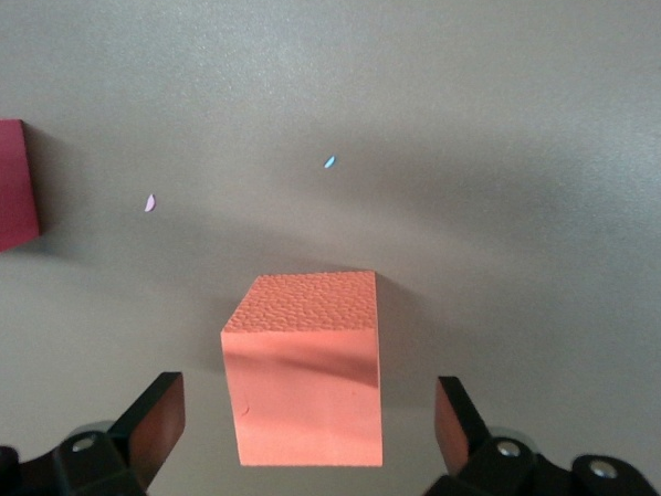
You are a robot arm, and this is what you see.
<question>In camera terms, does the TCP go up or down to point at the red block at (4, 188)? Tell me briefly.</question>
<answer>Up, toward the red block at (4, 188).</answer>
<question>Describe the move, relative to the hand, that would put the fingertips at the orange block at (302, 380). (Unit: centimetres) Tell me briefly.</question>
<answer>The orange block at (302, 380) is 0.3 centimetres left, 0.7 centimetres up and 0.0 centimetres forward.</answer>
<question>I want to know how far the red block at (4, 188) is from the camera. (Unit: centimetres) Tell me briefly.</question>
<answer>19.5 centimetres from the camera.</answer>
<question>I need to line up with the red block at (4, 188). How far sideways (centimetres)? Tell me briefly.</question>
<answer>Maybe 14.3 centimetres left.</answer>
